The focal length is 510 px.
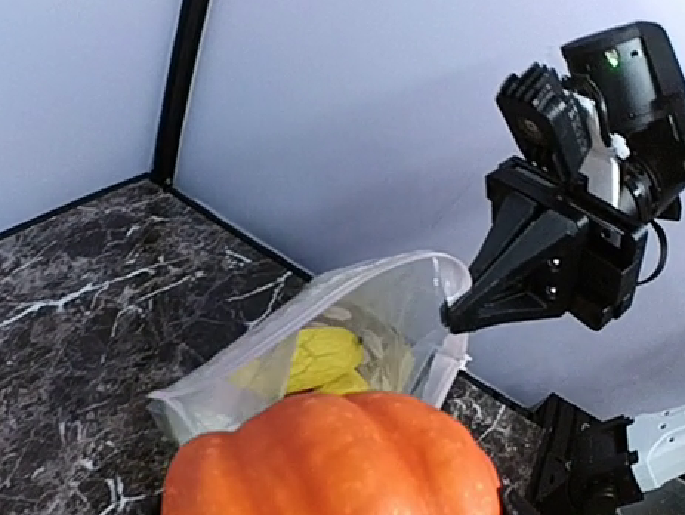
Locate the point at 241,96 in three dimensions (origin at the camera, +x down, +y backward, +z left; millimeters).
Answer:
(-240, -724, 149)

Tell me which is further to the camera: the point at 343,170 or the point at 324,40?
the point at 343,170

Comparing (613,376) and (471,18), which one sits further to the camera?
(613,376)

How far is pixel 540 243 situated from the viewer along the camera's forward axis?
0.243 meters

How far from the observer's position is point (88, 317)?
0.519 m

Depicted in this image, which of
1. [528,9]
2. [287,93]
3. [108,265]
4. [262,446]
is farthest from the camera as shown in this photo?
[287,93]

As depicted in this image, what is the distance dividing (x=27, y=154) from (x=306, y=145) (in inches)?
15.29

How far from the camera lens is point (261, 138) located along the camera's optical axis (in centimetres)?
73.6

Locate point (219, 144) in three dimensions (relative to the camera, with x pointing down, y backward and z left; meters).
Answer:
(-0.179, -0.775, 0.194)

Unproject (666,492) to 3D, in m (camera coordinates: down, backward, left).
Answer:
(0.327, -0.560, -0.456)

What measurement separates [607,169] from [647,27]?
0.349 feet

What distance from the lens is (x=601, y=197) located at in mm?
249

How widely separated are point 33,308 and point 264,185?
0.390 metres

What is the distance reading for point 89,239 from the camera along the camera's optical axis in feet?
2.025

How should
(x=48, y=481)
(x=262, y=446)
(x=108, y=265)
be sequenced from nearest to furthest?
(x=262, y=446), (x=48, y=481), (x=108, y=265)

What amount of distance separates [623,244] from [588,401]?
20.15 inches

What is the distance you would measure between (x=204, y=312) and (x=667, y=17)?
0.636m

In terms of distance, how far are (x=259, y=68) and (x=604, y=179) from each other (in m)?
0.565

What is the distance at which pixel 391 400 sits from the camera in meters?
0.095

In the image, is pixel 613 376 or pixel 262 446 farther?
pixel 613 376

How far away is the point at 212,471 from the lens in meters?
0.077

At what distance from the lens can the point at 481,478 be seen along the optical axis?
0.269 feet

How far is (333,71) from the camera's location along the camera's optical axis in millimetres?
644
